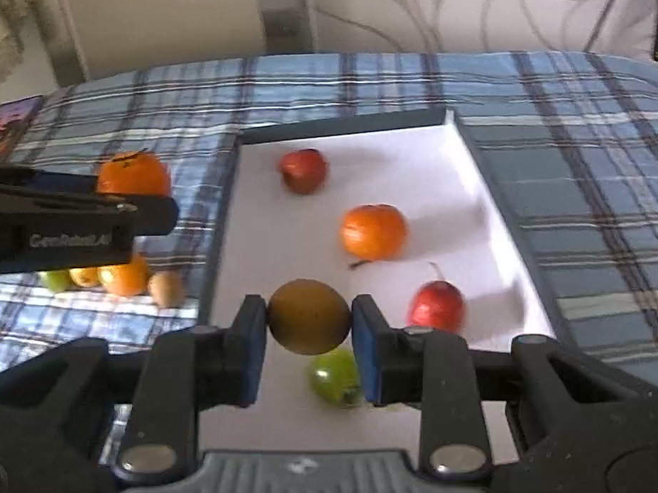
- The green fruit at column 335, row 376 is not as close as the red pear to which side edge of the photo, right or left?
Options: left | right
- right
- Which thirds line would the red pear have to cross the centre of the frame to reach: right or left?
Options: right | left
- left
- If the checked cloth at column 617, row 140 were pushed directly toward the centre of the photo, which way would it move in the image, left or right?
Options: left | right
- left
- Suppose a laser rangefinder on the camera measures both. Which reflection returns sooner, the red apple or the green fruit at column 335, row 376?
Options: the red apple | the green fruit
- the green fruit
